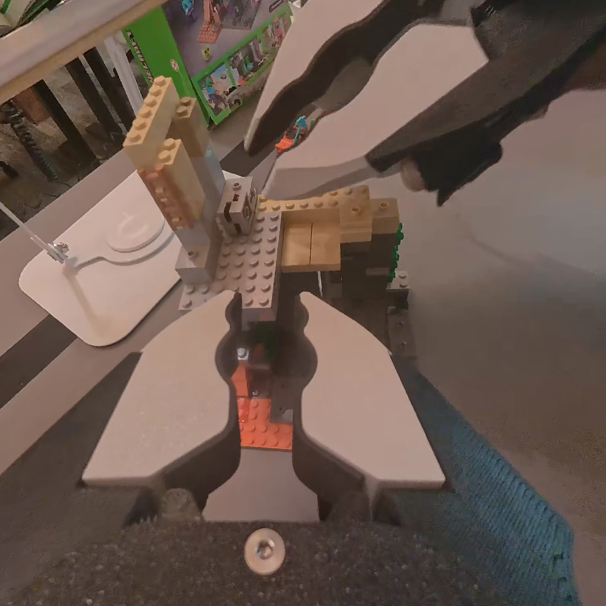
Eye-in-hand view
<question>What is the true 3D distance from the grey studded platform seen at column 252, row 266 to the surface at column 537, row 242? I need it in inches. Answer in JSON.</question>
<answer>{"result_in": 9.3}</answer>
<question>Which is nearest the camera out of the surface at column 485, row 27 and the tan arch seen at column 170, row 162? Answer in JSON.</question>
<answer>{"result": "surface at column 485, row 27"}</answer>
<question>How far does the camera sit from the surface at column 537, row 242? I need it in inches. Answer in JSON.</question>
<answer>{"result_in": 11.1}</answer>
<question>Find which of the grey studded platform seen at column 252, row 266 and the orange plate seen at column 262, row 422 lies farther from the camera. Answer in JSON.</question>
<answer>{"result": "orange plate"}</answer>
<question>Give me the depth of the surface at column 516, row 62. I need it in inches. Answer in JSON.</question>
<answer>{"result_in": 4.0}</answer>
<question>In the actual world, the orange plate seen at column 262, row 422 is how far from the grey table seen at column 541, row 353? I need it in inches. Answer in JSON.</question>
<answer>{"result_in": 7.4}</answer>
<question>Along the viewing direction, how far away is the grey table seen at column 541, row 353? I need it in inches. Answer in JSON.</question>
<answer>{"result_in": 9.2}</answer>
